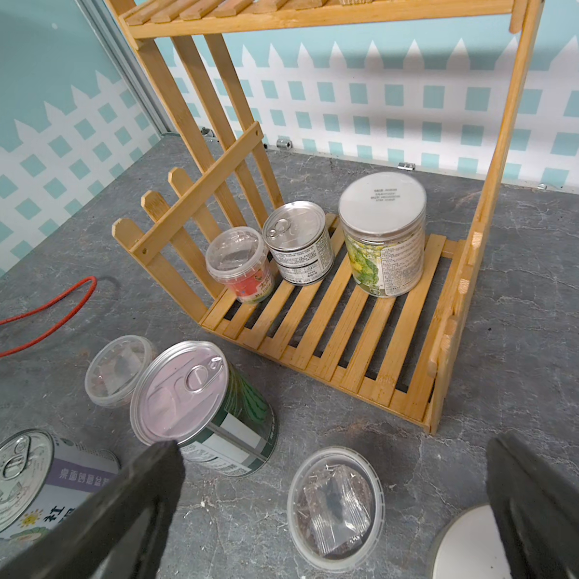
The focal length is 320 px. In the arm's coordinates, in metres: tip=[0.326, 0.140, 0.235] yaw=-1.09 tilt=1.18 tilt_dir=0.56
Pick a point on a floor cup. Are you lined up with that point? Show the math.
Floor cup: at (335, 506)
Going straight down, the gripper lands at: (376, 529)
Error right in the picture ≈ -0.029 m
Error up in the picture ≈ 0.013 m
Picture right, in the arm's axes = (cos(yaw), sin(yaw)) = (cos(-1.09), sin(-1.09)) = (0.462, -0.887)
Picture up, in the arm's axes = (-sin(yaw), cos(yaw)) = (0.887, 0.462)
Move = error right * picture right + error up * picture up = -0.029 * (0.462, -0.887) + 0.013 * (0.887, 0.462) = (-0.002, 0.032) m
Goal = tip + move = (0.326, 0.140) + (-0.002, 0.032) = (0.324, 0.172) m
Distance to move = sqrt((-0.002)^2 + 0.032^2) = 0.032 m
Lined up (within 0.02 m)? 0.032 >= 0.02, so no
